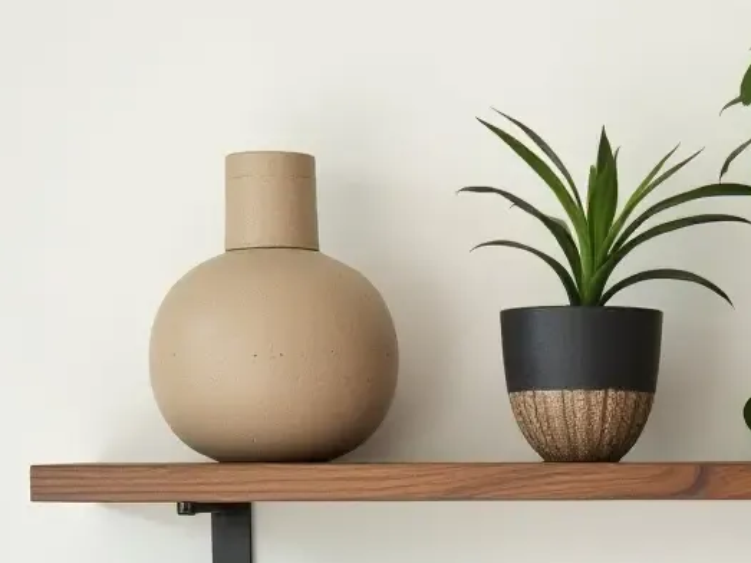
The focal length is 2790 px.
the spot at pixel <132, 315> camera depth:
7 ft
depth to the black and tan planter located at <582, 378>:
6 ft
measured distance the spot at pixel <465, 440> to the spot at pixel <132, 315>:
1 ft
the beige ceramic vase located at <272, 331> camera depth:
6 ft
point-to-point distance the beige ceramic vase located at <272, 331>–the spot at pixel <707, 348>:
1 ft
